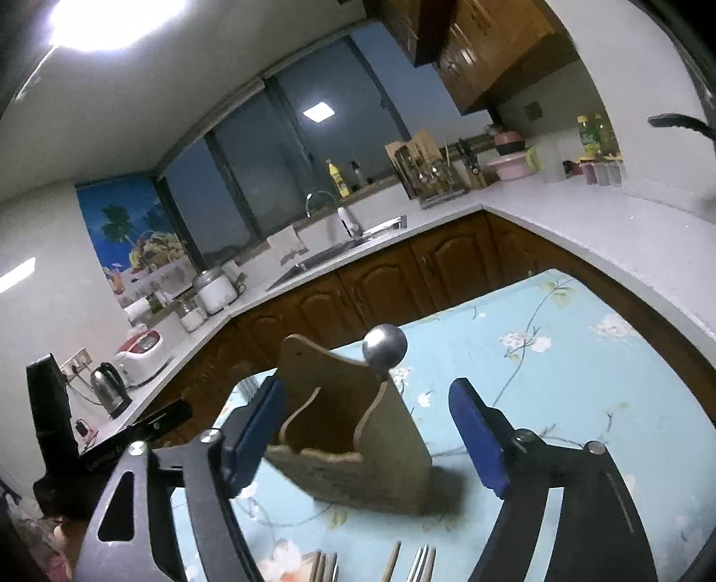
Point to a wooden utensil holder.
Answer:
[349,443]

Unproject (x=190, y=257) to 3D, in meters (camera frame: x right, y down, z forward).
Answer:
(-1.537, -0.444, 2.077)

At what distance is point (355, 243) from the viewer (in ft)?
4.800

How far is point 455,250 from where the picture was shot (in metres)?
1.129

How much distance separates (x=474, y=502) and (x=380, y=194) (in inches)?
64.26

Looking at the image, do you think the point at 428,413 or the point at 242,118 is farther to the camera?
the point at 242,118

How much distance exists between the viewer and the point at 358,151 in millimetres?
1630

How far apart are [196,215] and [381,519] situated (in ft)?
8.223

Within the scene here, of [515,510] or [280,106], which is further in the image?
[280,106]

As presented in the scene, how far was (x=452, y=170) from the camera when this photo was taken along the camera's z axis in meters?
1.353

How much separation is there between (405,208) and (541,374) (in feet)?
4.835

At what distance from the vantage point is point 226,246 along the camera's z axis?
6.757 ft

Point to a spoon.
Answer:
[385, 345]

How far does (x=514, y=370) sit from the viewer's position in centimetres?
30.5

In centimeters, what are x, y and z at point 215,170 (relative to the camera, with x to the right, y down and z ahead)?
(-120.9, -110.7, 180.4)

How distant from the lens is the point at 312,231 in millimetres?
1750

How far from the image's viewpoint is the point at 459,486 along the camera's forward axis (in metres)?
0.212

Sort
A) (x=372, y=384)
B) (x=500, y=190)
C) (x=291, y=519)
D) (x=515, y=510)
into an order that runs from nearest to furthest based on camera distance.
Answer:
1. (x=515, y=510)
2. (x=372, y=384)
3. (x=291, y=519)
4. (x=500, y=190)

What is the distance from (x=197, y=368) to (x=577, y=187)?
5.673 feet

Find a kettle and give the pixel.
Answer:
(110, 387)
